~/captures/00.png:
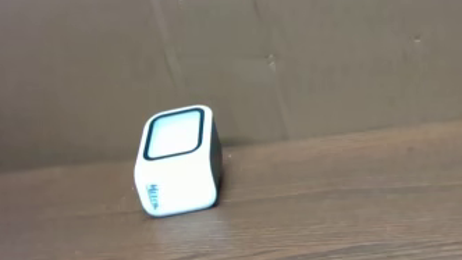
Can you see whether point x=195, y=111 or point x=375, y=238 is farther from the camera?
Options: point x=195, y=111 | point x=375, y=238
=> point x=195, y=111
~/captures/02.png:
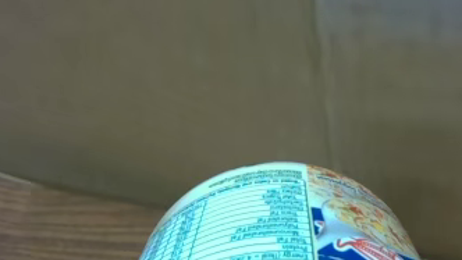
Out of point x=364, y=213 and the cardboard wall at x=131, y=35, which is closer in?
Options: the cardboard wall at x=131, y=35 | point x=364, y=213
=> point x=364, y=213
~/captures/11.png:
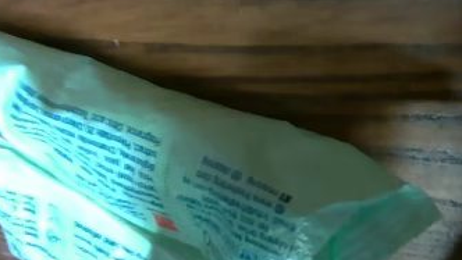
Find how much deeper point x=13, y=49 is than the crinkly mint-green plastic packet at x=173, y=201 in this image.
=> 2.0 cm
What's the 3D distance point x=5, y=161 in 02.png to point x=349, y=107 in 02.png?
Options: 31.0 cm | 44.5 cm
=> 31.0 cm
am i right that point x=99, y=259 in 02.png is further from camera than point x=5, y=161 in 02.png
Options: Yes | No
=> No
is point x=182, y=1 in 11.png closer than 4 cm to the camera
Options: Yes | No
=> No
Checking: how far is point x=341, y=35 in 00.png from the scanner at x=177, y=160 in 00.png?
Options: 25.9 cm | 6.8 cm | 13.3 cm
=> 25.9 cm
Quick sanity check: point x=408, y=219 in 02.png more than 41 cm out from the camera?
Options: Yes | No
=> No
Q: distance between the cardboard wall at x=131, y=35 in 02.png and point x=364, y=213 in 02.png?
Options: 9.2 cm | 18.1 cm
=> 18.1 cm
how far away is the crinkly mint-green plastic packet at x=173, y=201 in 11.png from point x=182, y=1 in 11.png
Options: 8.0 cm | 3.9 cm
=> 3.9 cm
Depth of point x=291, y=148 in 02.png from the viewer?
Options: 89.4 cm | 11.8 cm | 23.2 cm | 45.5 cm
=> 23.2 cm
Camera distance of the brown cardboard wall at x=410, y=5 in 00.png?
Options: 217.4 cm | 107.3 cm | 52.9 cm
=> 52.9 cm
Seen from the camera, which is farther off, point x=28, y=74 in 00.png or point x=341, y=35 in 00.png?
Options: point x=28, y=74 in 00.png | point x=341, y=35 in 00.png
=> point x=28, y=74 in 00.png
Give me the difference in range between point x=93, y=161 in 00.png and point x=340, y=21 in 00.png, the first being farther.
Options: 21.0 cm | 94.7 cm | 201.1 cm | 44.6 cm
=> 21.0 cm
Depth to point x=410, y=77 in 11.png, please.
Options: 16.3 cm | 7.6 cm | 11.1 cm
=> 7.6 cm
